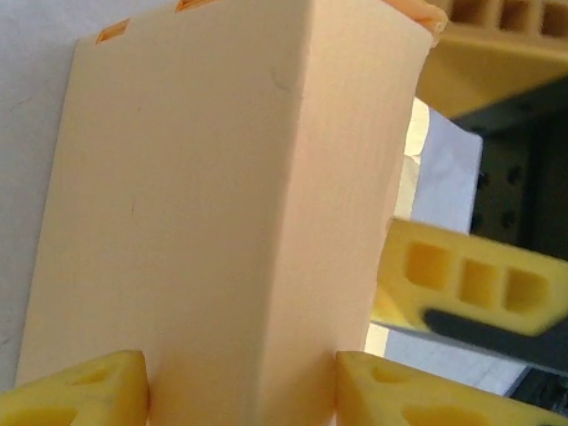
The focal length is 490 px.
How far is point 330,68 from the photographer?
0.260 ft

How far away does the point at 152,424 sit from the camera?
3.57 inches

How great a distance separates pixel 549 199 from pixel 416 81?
89mm

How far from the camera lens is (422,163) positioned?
0.281 m

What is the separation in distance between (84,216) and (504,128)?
5.76 inches

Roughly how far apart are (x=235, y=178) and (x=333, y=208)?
0.69 inches

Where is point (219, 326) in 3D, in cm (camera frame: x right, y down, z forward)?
(-1.1, 1.9, 8.1)

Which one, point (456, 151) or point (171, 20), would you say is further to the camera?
point (456, 151)

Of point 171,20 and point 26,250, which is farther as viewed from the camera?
point 26,250

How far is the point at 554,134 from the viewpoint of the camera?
16.7 cm

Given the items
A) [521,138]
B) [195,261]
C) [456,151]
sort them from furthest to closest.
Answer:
[456,151], [521,138], [195,261]

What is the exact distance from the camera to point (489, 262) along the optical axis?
0.403 ft

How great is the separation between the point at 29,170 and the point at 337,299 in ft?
0.340

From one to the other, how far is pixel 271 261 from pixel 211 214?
0.053 feet

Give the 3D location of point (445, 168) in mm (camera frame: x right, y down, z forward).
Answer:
(94, -27, 299)

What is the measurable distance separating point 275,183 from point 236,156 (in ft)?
0.034

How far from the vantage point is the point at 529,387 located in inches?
16.52

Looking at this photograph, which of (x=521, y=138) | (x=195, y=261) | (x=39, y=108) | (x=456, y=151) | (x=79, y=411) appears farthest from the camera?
(x=456, y=151)

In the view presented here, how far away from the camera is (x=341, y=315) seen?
3.59 inches

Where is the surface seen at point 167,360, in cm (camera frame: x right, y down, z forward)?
(-2.1, 2.7, 8.9)

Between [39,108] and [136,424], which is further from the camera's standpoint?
[39,108]

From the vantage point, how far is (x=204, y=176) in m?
0.088

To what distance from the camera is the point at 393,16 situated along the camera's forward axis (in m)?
0.090
